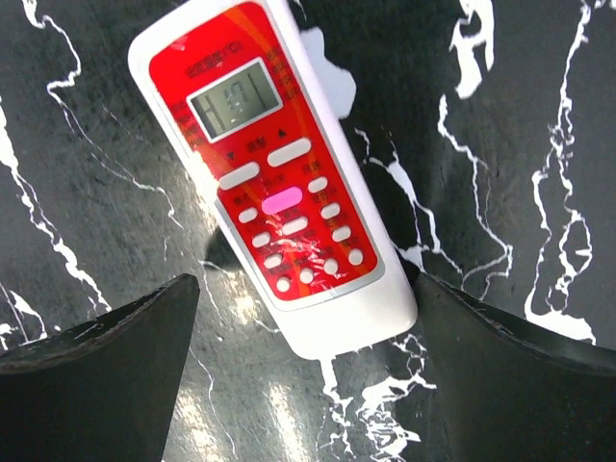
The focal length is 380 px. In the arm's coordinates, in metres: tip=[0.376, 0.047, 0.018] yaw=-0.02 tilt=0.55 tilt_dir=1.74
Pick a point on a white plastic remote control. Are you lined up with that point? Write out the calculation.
White plastic remote control: pixel (221, 69)
Going straight down, the gripper lands at: (307, 284)
Offset right in the image ≈ -0.023 m
Offset up in the image ≈ 0.077 m
Image right, in the arm's axes = (cos(yaw), sin(yaw)) = (cos(-0.02), sin(-0.02)) = (1.000, -0.020)
Image up, in the arm's axes = (-sin(yaw), cos(yaw)) = (0.020, 1.000)
Move = offset right × image right + offset up × image up = -0.023 × (1.000, -0.020) + 0.077 × (0.020, 1.000) = (-0.021, 0.077) m
New position = tip + move = (0.376, 0.047) + (-0.021, 0.077) = (0.355, 0.124) m
Length of the move = √((-0.021)² + 0.077²) = 0.080 m
Lined up (within 0.02 m)? 0.080 ≥ 0.02, so no
